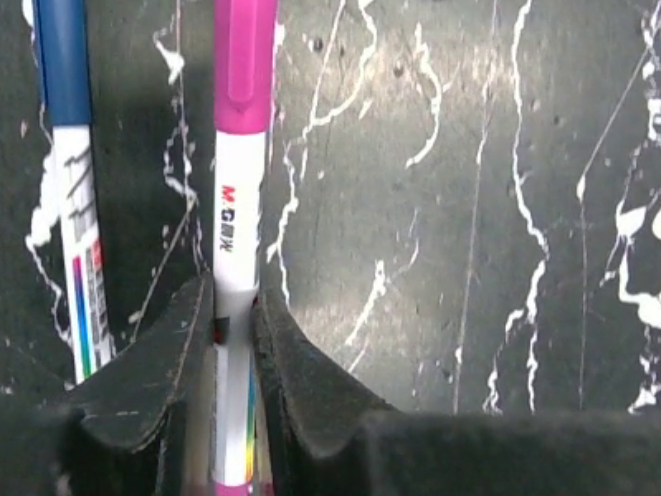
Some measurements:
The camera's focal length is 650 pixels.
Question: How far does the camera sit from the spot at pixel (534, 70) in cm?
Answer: 19.6 cm

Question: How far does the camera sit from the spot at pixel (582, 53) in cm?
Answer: 19.7 cm

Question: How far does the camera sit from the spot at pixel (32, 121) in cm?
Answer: 17.5 cm

